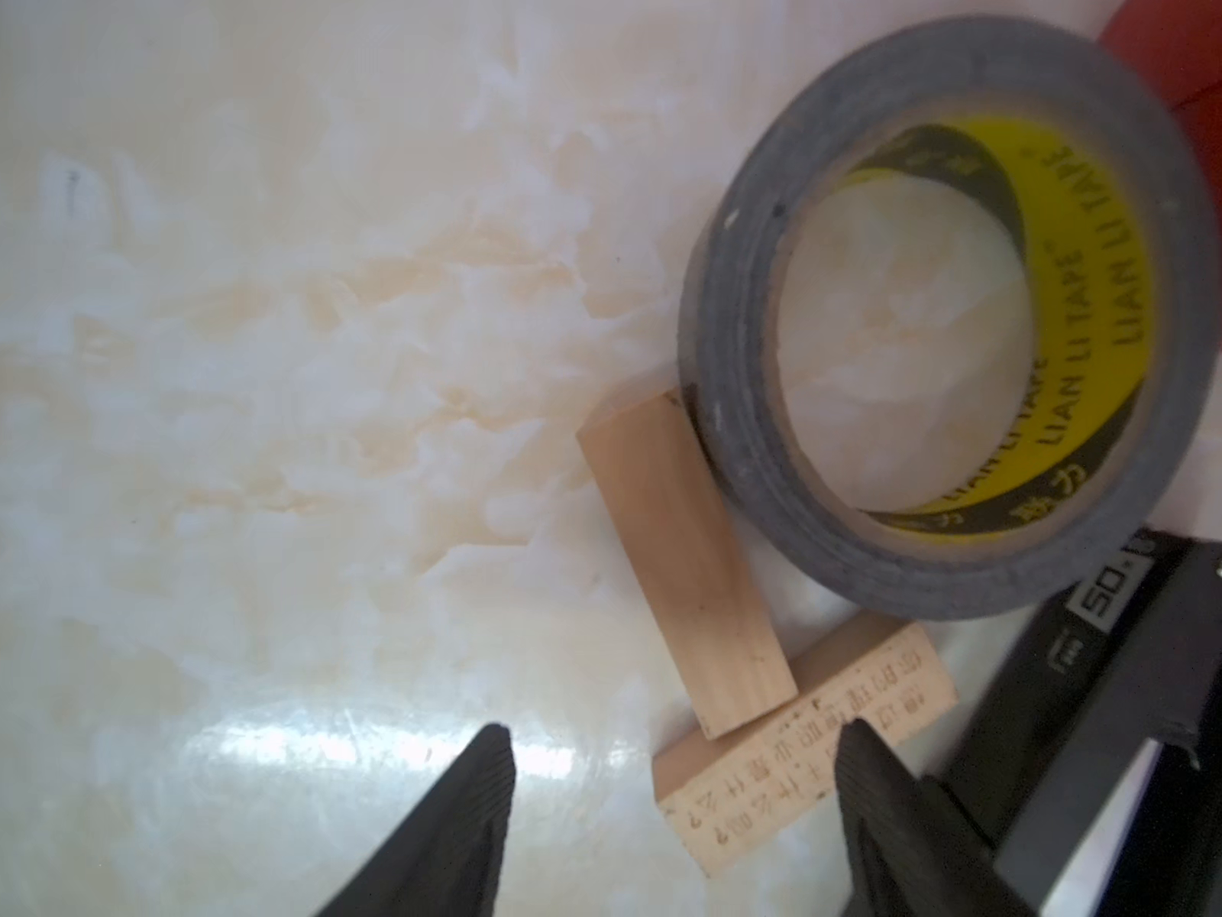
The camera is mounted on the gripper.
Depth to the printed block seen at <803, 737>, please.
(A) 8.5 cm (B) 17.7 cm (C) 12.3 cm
(C)

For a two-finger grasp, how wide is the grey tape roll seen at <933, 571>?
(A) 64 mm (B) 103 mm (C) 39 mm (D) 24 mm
(B)

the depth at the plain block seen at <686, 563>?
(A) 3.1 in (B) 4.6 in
(B)

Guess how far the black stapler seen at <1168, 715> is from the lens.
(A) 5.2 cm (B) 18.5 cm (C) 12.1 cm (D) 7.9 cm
(C)

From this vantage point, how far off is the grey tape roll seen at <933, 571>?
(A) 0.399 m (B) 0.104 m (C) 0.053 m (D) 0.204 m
(B)

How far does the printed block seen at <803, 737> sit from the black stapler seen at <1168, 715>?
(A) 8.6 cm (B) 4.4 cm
(A)

